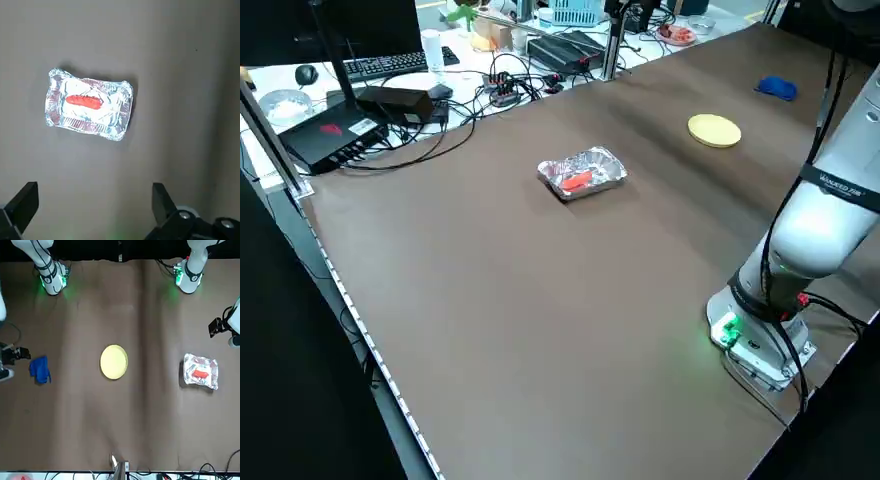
Input: Report the depth value at the crinkled foil pan at x=122, y=116.
Output: Depth: 20.8 inches.
Input: Report the depth value at the surface at x=95, y=187.
Output: Depth: 23.7 inches.
Input: Report the depth value at the surface at x=167, y=123.
Output: Depth: 22.0 inches.
Input: Report the depth value at the surface at x=104, y=166.
Output: Depth: 23.2 inches.
Input: Report the depth value at the surface at x=212, y=12.
Output: Depth: 19.8 inches.
Input: Report the depth value at the surface at x=122, y=214.
Output: Depth: 24.2 inches.
Input: Distance of the crinkled foil pan at x=122, y=116 relative to the surface at x=157, y=141?
Output: 5.2 inches
